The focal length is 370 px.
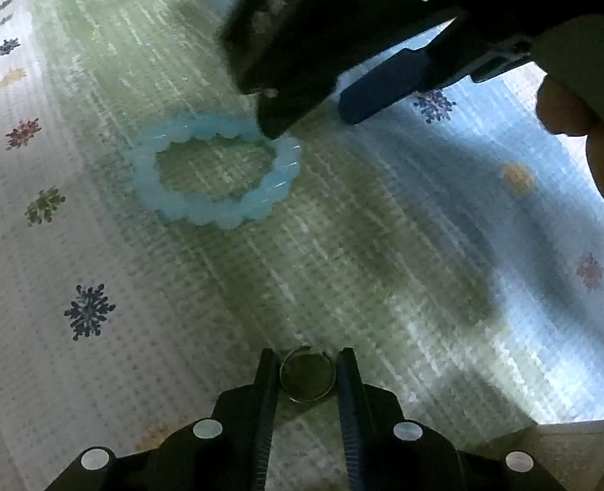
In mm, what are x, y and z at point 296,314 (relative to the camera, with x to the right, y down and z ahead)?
(-2, 24, 128)

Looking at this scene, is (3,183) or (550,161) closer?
(3,183)

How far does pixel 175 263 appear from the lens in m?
0.13

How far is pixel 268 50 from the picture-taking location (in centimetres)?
7.2

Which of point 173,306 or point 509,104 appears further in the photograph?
point 509,104

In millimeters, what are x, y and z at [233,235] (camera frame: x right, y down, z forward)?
(-26, -4, 137)

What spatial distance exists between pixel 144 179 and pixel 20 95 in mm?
124

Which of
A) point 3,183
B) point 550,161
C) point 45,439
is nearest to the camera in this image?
point 45,439

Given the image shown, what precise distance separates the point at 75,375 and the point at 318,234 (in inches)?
4.25

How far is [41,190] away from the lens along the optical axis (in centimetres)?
13.9

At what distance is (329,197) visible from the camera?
14.7 centimetres

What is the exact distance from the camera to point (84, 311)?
122 mm

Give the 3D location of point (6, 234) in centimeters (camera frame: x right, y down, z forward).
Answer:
(-13.5, -0.8, 13.0)

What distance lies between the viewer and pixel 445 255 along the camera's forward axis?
0.465ft

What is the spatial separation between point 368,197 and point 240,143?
59 millimetres

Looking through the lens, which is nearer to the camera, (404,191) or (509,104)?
(404,191)

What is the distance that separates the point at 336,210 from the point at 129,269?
0.274ft

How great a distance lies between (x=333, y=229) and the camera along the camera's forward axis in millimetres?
142

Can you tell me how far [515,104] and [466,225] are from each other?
0.326ft

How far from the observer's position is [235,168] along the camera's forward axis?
0.15m

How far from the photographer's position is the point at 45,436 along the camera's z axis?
0.10 metres

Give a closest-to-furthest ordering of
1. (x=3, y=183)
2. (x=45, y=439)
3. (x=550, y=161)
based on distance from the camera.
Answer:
1. (x=45, y=439)
2. (x=3, y=183)
3. (x=550, y=161)

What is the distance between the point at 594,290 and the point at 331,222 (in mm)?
135
